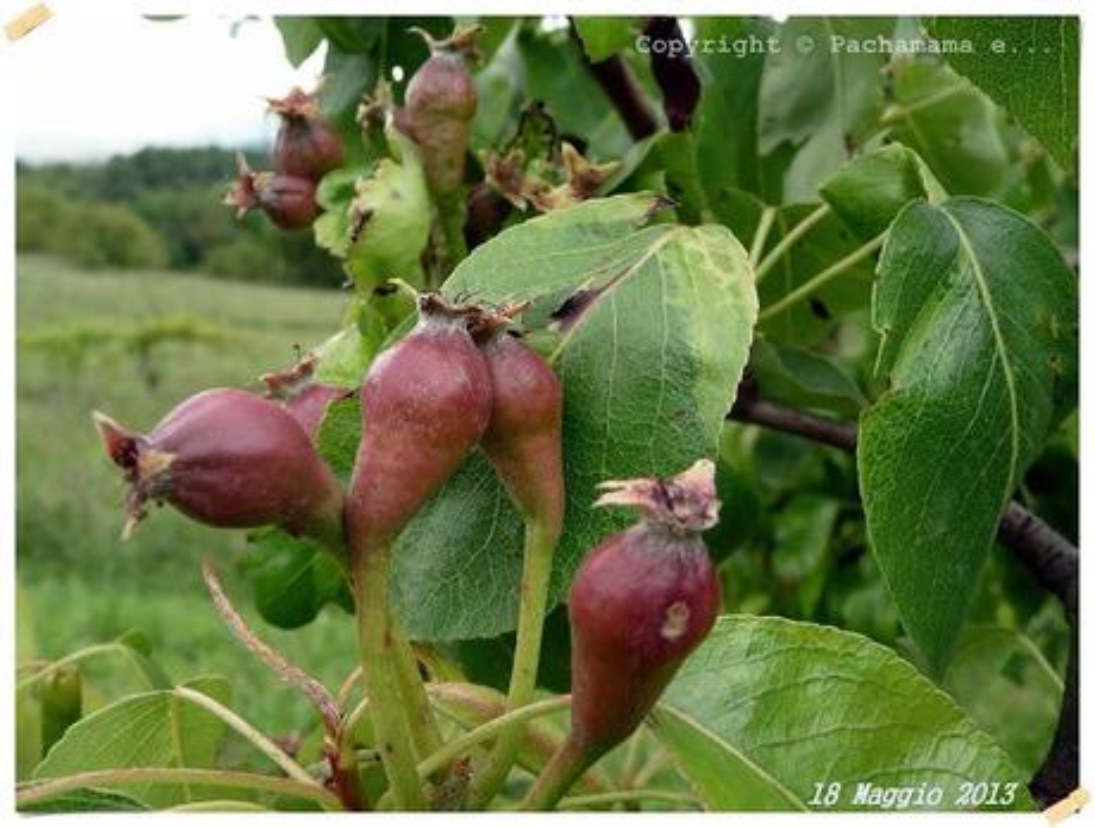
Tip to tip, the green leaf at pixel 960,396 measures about 7 centimetres.
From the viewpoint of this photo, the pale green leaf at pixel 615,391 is 32 centimetres away.
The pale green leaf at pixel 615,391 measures 4 centimetres across.
